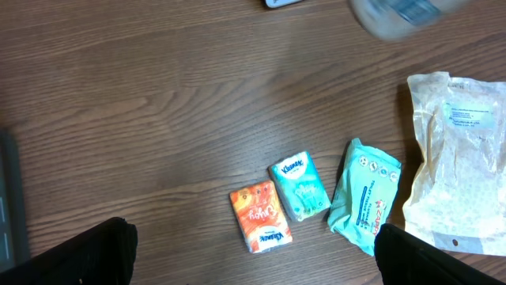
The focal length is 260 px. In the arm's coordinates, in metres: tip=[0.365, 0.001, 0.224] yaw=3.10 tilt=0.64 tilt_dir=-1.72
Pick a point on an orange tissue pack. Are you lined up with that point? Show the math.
Orange tissue pack: at (255, 200)
Going straight down, the gripper lands at: (238, 203)
Gap right in the picture ≈ 0.020 m
Gap up in the picture ≈ 0.004 m
Picture right, in the arm's axes = (cos(yaw), sin(yaw)) = (cos(3.10), sin(3.10)) = (-0.999, 0.042)
Picture up, in the arm's axes = (-sin(yaw), cos(yaw)) = (-0.042, -0.999)
Move = gap right × picture right + gap up × picture up = 0.020 × (-0.999, 0.042) + 0.004 × (-0.042, -0.999) = (-0.020, -0.003) m
New position = tip + move = (0.365, 0.001) + (-0.020, -0.003) = (0.345, -0.002) m
Length of the move = √((-0.020)² + (-0.003)²) = 0.02022 m
Lined up (within 0.02 m)? 0.02022 ≥ 0.02, so no
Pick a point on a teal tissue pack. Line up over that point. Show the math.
Teal tissue pack: at (294, 173)
Going straight down, the gripper lands at: (238, 203)
Gap right in the picture ≈ 0.065 m
Gap up in the picture ≈ 0.035 m
Picture right, in the arm's axes = (cos(yaw), sin(yaw)) = (cos(3.10), sin(3.10)) = (-0.999, 0.042)
Picture up, in the arm's axes = (-sin(yaw), cos(yaw)) = (-0.042, -0.999)
Move = gap right × picture right + gap up × picture up = 0.065 × (-0.999, 0.042) + 0.035 × (-0.042, -0.999) = (-0.066, -0.032) m
New position = tip + move = (0.365, 0.001) + (-0.066, -0.032) = (0.299, -0.031) m
Length of the move = √((-0.066)² + (-0.032)²) = 0.073 m
Lined up before the move (within 0.02 m)? 0.073 ≥ 0.02, so no
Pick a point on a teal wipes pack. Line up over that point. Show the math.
Teal wipes pack: at (366, 189)
Going straight down, the gripper lands at: (238, 203)
Gap right in the picture ≈ 0.156 m
Gap up in the picture ≈ 0.018 m
Picture right, in the arm's axes = (cos(yaw), sin(yaw)) = (cos(3.10), sin(3.10)) = (-0.999, 0.042)
Picture up, in the arm's axes = (-sin(yaw), cos(yaw)) = (-0.042, -0.999)
Move = gap right × picture right + gap up × picture up = 0.156 × (-0.999, 0.042) + 0.018 × (-0.042, -0.999) = (-0.157, -0.011) m
New position = tip + move = (0.365, 0.001) + (-0.157, -0.011) = (0.208, -0.010) m
Length of the move = √((-0.157)² + (-0.011)²) = 0.157 m
Lined up before the move (within 0.02 m)? 0.157 ≥ 0.02, so no
